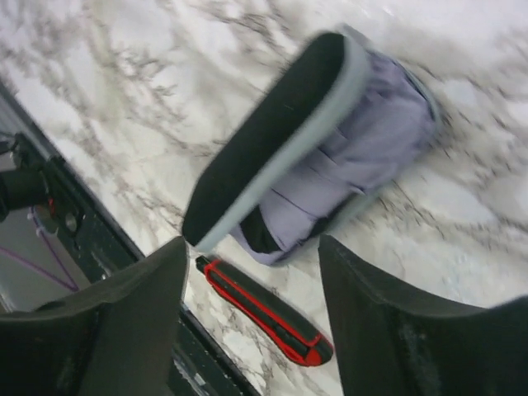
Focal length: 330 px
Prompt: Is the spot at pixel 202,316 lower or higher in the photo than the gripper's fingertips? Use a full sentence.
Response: The spot at pixel 202,316 is lower in the photo.

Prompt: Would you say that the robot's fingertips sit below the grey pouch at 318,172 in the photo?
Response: Yes.

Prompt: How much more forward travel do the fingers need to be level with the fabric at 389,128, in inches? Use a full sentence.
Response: Only counting the approach direction, the fabric at 389,128 is forward of the fingertip plane by 2 in.

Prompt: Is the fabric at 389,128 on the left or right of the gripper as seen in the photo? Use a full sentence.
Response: Compared with the jaws, the fabric at 389,128 is off to the right.

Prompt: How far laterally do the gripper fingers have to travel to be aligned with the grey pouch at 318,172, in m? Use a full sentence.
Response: The side offset from the fingertips to the grey pouch at 318,172 works out to 0.04 m right.

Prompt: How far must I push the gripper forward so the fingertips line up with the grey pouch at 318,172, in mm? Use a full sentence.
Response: Looking down the gripper's axis, the fingertips are behind the grey pouch at 318,172 by 57 mm.

